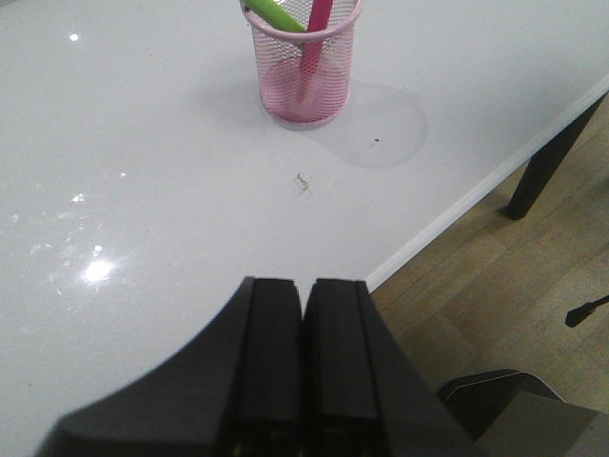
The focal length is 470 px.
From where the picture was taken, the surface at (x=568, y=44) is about 44.4 centimeters away.
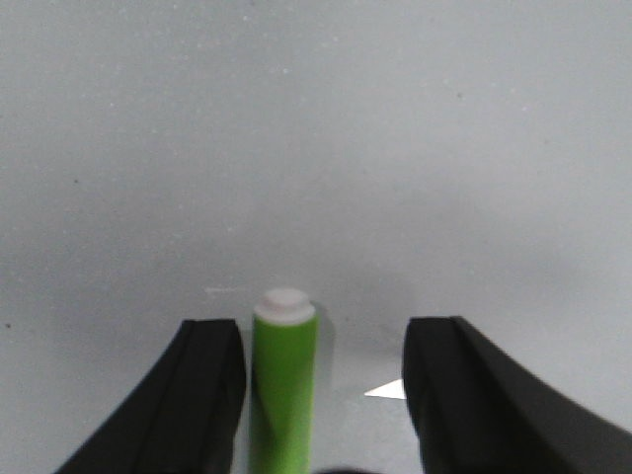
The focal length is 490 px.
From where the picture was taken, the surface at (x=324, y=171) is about 12.4 centimeters away.
